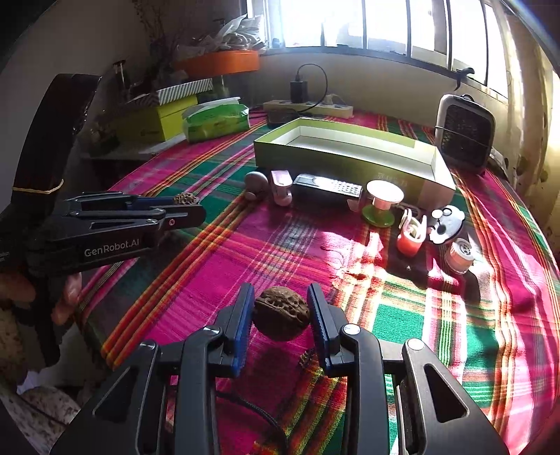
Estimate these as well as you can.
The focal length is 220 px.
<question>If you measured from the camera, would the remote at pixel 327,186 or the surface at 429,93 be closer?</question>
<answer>The remote at pixel 327,186.</answer>
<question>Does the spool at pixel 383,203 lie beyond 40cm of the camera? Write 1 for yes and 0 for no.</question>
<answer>0</answer>
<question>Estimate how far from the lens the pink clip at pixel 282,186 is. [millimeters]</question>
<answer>193mm.</answer>
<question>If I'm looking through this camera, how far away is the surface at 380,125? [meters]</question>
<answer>0.451m.</answer>
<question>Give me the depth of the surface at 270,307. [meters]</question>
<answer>0.098m.</answer>
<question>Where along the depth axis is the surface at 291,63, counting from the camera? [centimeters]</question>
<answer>55.9cm.</answer>
